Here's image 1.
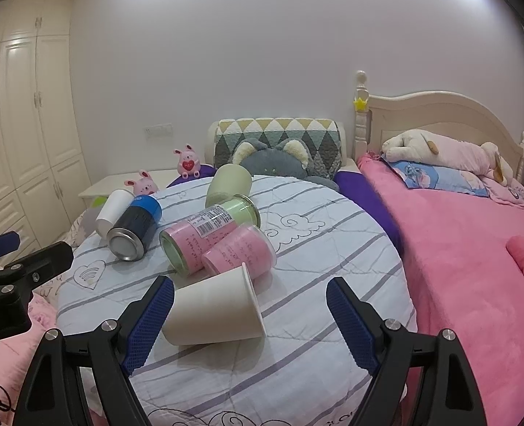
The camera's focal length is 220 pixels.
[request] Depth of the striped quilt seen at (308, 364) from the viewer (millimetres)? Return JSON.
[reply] {"estimate_mm": 161}
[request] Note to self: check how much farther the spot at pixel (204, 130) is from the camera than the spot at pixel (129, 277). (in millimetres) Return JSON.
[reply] {"estimate_mm": 1049}
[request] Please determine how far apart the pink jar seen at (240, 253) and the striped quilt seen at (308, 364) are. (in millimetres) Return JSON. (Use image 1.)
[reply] {"estimate_mm": 132}
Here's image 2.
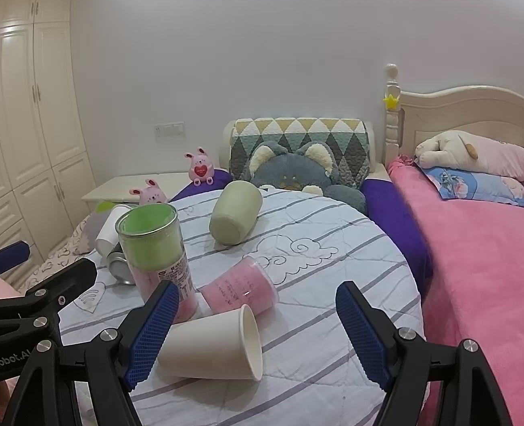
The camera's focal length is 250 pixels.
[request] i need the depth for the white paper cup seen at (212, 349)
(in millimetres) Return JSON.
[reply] {"estimate_mm": 172}
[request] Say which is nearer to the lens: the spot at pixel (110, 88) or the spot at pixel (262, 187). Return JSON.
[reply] {"estimate": "spot at pixel (262, 187)"}
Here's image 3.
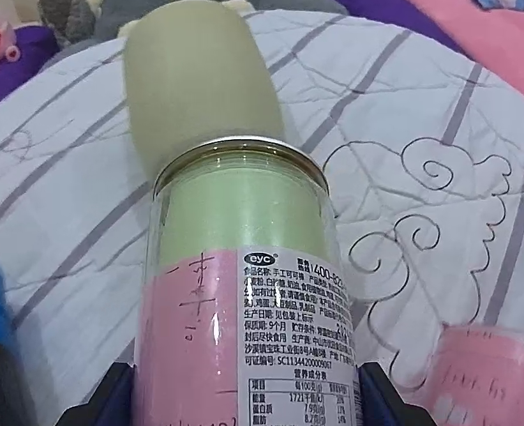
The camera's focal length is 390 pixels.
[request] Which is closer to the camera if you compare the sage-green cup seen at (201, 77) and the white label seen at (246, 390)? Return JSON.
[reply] {"estimate": "white label"}
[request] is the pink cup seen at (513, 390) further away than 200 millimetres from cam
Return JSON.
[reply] {"estimate": false}
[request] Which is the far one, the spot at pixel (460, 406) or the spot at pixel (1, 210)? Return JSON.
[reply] {"estimate": "spot at pixel (1, 210)"}
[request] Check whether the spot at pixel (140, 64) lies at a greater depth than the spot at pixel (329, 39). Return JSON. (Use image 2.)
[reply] {"estimate": true}
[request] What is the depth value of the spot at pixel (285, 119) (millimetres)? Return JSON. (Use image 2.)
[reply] {"estimate_mm": 1176}
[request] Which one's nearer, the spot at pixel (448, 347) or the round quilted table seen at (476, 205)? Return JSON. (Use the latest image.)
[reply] {"estimate": "spot at pixel (448, 347)"}
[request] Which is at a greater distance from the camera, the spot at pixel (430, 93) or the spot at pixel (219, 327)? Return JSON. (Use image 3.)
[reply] {"estimate": "spot at pixel (430, 93)"}
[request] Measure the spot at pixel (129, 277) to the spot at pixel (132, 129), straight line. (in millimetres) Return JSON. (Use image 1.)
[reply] {"estimate_mm": 1505}
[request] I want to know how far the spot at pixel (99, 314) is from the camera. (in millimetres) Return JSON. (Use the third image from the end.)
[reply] {"estimate_mm": 201}
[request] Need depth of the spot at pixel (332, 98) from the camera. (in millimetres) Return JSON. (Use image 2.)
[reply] {"estimate_mm": 1119}
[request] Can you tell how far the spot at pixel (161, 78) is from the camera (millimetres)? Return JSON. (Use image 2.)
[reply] {"estimate_mm": 1267}
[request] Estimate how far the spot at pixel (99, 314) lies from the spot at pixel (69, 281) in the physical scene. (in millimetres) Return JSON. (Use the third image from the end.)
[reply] {"estimate_mm": 108}
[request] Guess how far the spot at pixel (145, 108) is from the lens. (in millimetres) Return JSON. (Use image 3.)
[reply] {"estimate_mm": 168}
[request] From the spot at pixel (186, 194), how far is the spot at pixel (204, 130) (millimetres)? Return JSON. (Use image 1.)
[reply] {"estimate_mm": 967}
